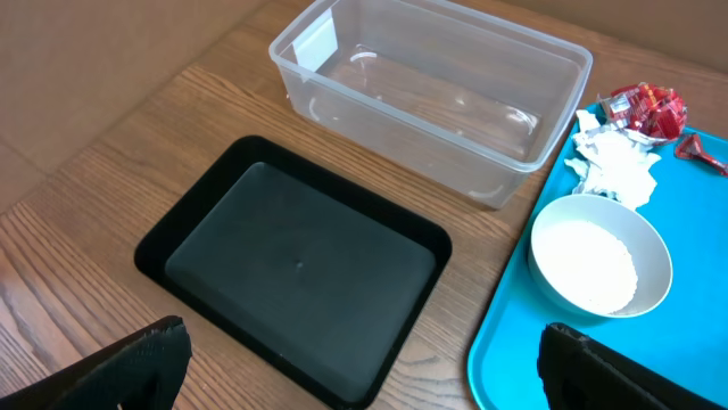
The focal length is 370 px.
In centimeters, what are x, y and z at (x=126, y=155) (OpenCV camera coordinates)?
(-30.6, -6.5, 47.0)

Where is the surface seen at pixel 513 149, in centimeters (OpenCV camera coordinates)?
(18.1, -6.9, 45.2)

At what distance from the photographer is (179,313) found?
36.8cm

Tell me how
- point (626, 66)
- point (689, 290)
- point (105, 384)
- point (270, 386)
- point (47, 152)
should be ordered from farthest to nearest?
1. point (626, 66)
2. point (47, 152)
3. point (689, 290)
4. point (270, 386)
5. point (105, 384)

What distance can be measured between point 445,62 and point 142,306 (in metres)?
0.462

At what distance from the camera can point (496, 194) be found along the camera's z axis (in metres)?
0.387

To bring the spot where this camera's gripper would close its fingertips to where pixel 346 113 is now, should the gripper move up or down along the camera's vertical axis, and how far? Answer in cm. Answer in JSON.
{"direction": "up", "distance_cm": 13.8}

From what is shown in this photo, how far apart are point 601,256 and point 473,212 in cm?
13.0

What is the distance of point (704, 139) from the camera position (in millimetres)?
436

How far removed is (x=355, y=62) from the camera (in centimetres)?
53.7

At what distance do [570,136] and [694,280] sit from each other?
0.194 metres

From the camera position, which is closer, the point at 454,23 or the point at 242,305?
the point at 242,305

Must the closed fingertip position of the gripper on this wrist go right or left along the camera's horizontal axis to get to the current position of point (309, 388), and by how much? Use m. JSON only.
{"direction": "left", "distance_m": 0.049}

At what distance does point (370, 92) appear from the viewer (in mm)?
506

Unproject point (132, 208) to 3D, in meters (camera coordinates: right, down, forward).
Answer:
(-0.274, 0.003, 0.431)

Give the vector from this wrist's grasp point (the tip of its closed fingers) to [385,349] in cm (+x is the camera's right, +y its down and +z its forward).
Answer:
(1.9, 10.0, 25.1)

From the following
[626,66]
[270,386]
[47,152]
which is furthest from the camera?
[626,66]

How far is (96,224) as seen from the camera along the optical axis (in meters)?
0.423

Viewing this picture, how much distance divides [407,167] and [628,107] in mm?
262

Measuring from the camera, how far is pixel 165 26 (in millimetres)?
492

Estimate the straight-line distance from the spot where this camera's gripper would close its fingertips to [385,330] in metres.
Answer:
0.273

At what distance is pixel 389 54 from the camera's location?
53.4cm

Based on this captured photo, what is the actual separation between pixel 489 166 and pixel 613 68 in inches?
12.88

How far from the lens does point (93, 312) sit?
374 mm

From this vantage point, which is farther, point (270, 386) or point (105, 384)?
point (270, 386)

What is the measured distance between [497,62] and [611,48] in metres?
0.224

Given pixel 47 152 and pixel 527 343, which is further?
pixel 47 152
